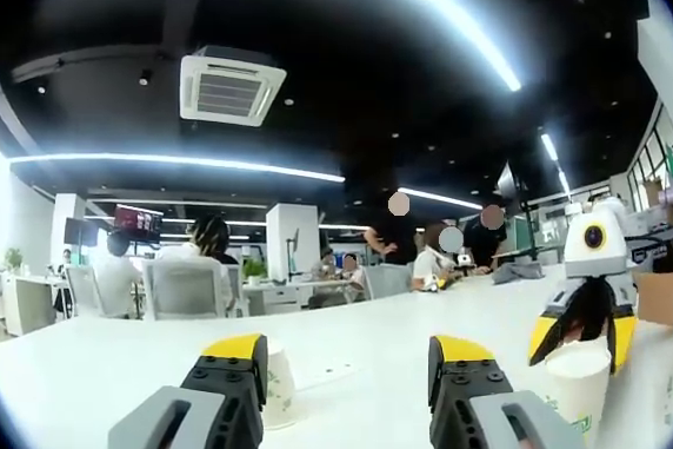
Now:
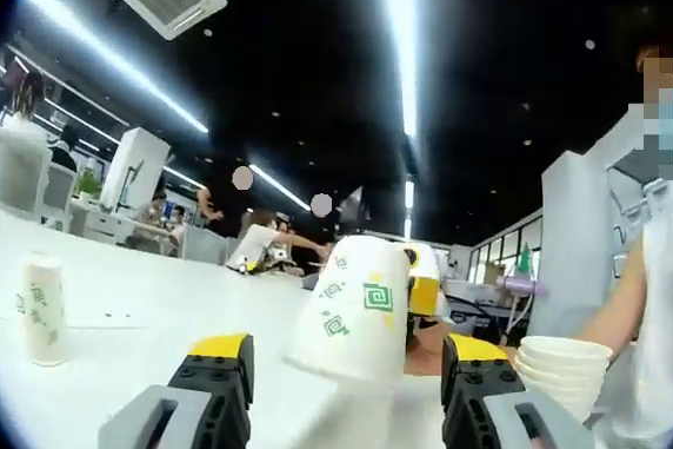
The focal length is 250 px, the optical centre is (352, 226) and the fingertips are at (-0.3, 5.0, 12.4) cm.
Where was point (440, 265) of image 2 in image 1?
[620, 222]
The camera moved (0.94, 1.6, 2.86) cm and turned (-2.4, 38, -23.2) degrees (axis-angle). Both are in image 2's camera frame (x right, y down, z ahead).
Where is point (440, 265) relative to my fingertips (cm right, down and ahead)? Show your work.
Same point in image 1: (620, 222)
Lens distortion: too large to triangulate
Estimated depth ~ 29.6 cm
Right of the camera ~ 11.0 cm
Down from the camera ~ 4.9 cm
Offset = (right, down, depth) - fingertips = (11.0, 4.9, 29.6) - (-0.3, 5.0, 12.4) = (11.3, -0.1, 17.2) cm
Would the fingertips close on that exact spot? no
